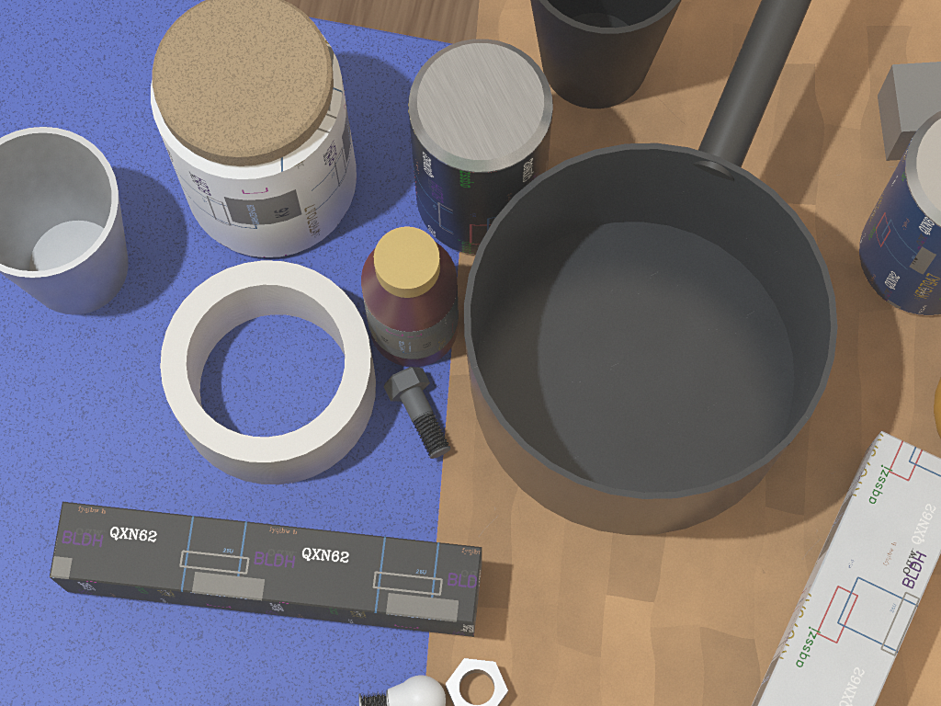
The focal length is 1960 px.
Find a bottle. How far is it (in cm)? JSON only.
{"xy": [411, 298], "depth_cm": 90.2}
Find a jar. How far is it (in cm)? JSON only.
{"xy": [255, 124], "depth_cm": 87.8}
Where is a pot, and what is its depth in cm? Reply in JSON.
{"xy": [652, 319], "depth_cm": 98.6}
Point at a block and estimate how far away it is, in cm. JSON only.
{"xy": [907, 103], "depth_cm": 98.1}
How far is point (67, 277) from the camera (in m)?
0.914
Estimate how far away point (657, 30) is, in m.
0.930
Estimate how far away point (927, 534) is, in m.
0.919
